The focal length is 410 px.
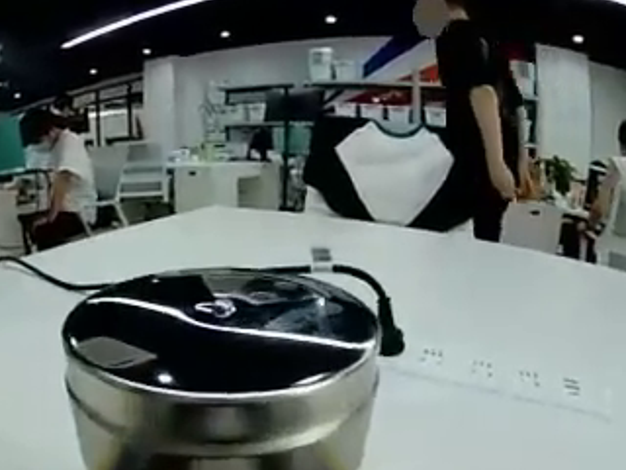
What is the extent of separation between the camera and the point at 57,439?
0.169 meters

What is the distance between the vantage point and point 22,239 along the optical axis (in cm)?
174.4

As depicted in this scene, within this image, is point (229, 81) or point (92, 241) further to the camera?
point (229, 81)

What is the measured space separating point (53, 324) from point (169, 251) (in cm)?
26.7

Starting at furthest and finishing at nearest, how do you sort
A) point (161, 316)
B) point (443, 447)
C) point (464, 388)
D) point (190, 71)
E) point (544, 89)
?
point (190, 71)
point (544, 89)
point (464, 388)
point (443, 447)
point (161, 316)

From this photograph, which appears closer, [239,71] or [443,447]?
[443,447]

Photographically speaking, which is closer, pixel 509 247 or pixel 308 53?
pixel 509 247

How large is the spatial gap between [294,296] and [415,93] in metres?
4.965

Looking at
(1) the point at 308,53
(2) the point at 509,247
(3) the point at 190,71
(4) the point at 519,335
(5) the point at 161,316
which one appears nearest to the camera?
(5) the point at 161,316

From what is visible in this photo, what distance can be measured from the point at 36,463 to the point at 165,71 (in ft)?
20.722

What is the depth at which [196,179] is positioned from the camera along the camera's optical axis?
3.240 m

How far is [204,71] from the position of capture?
5.803 metres

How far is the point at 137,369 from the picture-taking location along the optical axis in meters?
0.051

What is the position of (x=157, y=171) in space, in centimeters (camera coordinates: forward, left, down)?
(322.9, 126.0, -55.8)

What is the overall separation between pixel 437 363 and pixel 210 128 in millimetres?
6040

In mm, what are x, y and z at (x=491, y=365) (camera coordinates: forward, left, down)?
(297, -148, 96)

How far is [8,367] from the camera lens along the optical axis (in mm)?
230

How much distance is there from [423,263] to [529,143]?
437.7cm

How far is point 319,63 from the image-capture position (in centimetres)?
492.2

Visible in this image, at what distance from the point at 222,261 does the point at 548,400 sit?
414 mm

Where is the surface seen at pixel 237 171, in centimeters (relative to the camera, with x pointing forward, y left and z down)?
(356.0, 64.3, -56.6)

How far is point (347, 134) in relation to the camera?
3.649ft

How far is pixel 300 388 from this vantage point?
50mm
